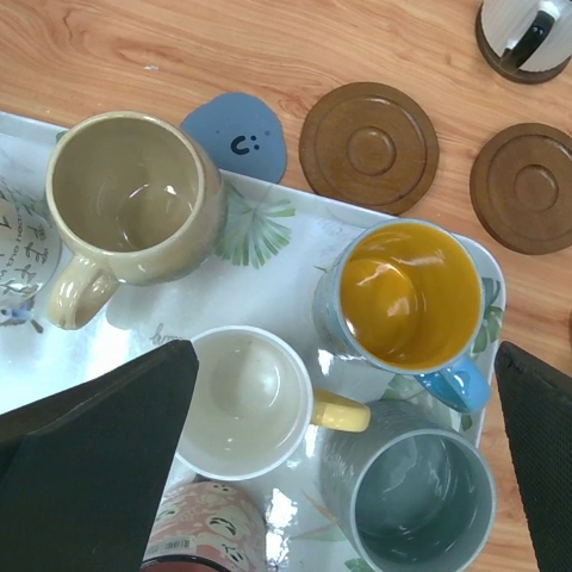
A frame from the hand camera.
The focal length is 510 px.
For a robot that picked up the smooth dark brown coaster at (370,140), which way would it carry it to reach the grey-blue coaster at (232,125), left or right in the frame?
Left.
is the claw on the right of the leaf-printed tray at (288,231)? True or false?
True.
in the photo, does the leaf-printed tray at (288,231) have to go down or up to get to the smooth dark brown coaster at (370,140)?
Up.
